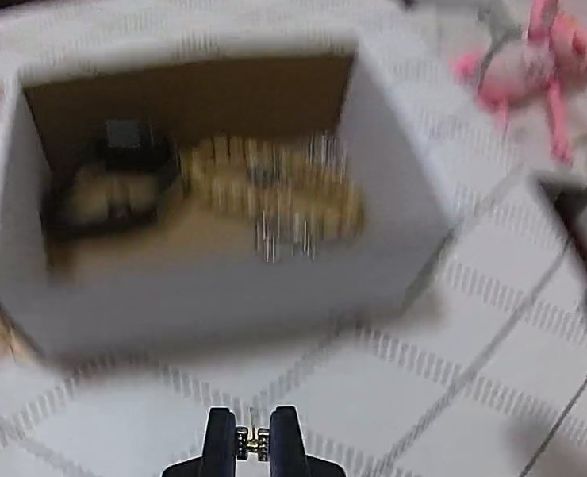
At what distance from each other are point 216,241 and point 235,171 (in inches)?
1.88

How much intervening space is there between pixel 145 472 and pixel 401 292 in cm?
14.2

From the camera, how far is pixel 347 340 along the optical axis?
22.9 centimetres

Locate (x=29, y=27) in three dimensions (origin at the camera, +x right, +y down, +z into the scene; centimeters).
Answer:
(-21.6, -18.7, 34.2)

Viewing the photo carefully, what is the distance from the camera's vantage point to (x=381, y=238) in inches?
6.98

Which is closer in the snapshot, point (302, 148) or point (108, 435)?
point (108, 435)

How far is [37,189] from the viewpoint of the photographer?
0.716 ft

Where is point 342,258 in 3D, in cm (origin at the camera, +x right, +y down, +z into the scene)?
(1.8, 0.7, 18.0)

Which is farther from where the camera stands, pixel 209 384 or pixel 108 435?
pixel 209 384

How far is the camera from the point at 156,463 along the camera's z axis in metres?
0.183

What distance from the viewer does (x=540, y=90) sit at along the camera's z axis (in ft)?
2.493

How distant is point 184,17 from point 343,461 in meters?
0.345

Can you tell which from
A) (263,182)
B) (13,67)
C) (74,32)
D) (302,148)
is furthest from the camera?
(74,32)

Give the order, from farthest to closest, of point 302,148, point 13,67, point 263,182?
point 13,67, point 302,148, point 263,182

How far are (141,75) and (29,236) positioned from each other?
9.6 centimetres

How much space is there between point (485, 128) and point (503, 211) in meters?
0.078

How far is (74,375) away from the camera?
0.649 ft

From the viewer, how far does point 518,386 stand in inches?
8.99

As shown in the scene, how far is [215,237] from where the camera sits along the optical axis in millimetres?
248

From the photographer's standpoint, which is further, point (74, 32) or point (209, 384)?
point (74, 32)

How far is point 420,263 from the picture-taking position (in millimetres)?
204

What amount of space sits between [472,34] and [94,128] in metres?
0.856

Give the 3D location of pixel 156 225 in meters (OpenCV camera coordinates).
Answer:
(-0.071, -0.007, 0.247)
